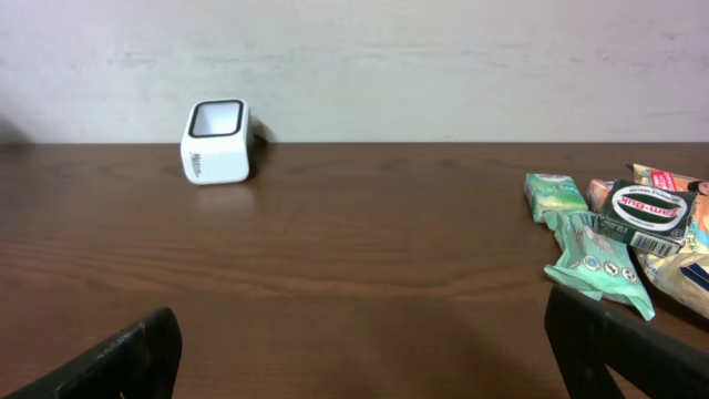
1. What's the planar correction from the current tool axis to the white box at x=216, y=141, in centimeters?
The gripper should go 18.2 centimeters to the left and 5.9 centimeters down.
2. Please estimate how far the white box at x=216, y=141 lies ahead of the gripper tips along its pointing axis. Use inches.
Estimated 15.5 inches.
